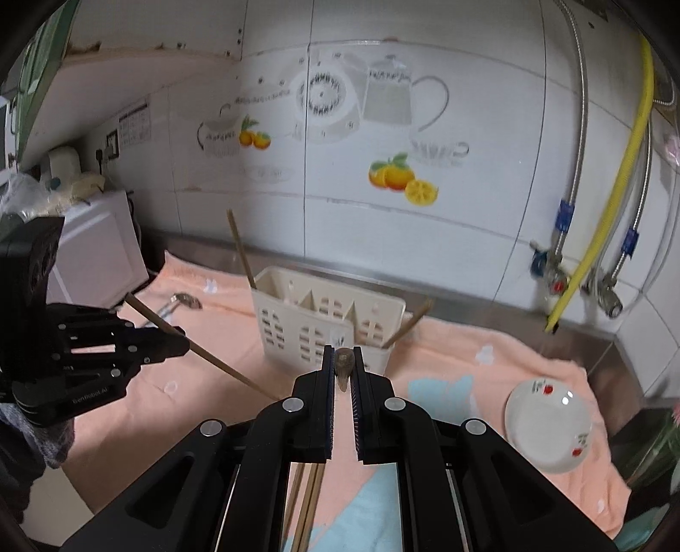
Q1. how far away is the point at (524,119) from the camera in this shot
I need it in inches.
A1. 9.2 inches

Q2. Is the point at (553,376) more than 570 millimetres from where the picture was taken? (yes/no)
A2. No

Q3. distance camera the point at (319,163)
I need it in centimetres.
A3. 36.7 centimetres

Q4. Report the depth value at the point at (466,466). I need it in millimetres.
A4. 50 millimetres

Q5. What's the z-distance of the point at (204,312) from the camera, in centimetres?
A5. 47.3 centimetres

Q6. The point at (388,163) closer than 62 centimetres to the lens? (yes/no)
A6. Yes

